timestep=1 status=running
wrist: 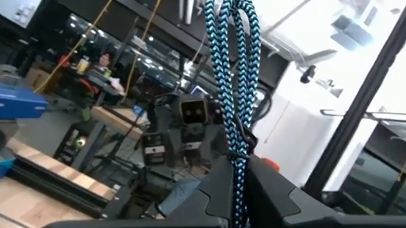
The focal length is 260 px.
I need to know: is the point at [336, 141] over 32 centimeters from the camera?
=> yes
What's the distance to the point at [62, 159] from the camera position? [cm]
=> 237 centimeters
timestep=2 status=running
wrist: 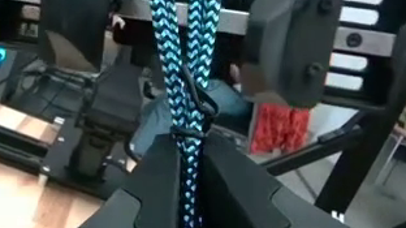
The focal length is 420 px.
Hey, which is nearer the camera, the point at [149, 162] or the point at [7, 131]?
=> the point at [149, 162]
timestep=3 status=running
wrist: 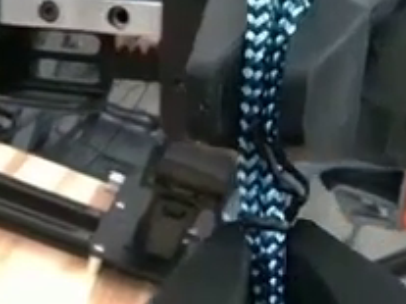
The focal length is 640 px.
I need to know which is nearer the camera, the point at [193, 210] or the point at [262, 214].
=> the point at [262, 214]
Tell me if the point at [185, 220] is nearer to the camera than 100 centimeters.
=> yes
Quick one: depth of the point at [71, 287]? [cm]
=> 57 centimeters
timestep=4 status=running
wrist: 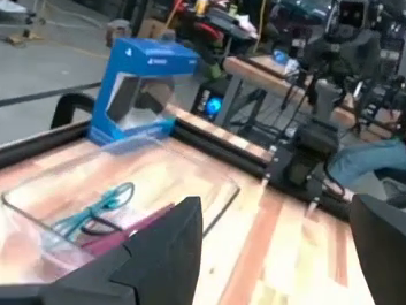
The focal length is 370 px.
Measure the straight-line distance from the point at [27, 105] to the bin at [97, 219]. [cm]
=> 247 centimeters
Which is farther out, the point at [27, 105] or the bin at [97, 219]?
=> the point at [27, 105]
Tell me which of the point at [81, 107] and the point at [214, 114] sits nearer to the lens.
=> the point at [81, 107]
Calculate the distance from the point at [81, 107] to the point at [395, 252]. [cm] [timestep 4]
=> 70 centimeters
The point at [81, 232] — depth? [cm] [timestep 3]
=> 64 centimeters
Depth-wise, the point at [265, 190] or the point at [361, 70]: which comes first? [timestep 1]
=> the point at [265, 190]
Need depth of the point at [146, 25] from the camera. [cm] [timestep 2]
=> 18 centimeters
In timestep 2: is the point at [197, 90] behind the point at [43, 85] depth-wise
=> no
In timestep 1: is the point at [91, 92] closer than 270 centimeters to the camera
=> no
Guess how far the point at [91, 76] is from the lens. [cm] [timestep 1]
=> 386 centimeters
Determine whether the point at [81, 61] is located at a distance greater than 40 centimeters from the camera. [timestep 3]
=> no
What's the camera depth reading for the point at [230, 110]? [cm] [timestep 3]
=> 10 centimeters
